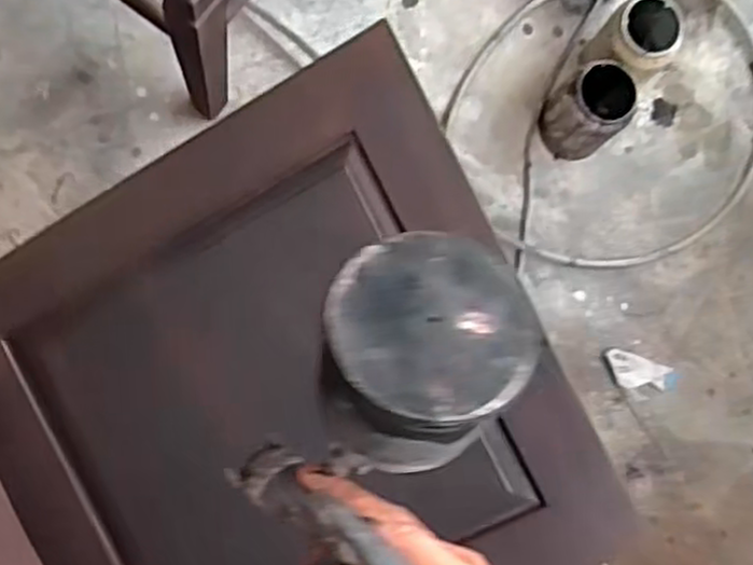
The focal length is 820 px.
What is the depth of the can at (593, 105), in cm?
123.0
